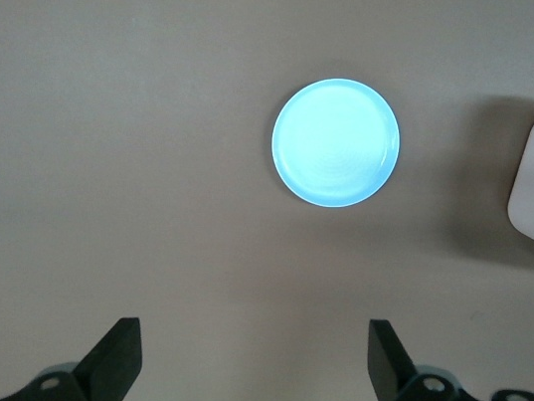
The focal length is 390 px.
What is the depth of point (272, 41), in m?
0.546
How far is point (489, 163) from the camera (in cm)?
58.6
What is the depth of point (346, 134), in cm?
57.0
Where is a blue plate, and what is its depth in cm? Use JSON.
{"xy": [336, 131], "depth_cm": 56.9}
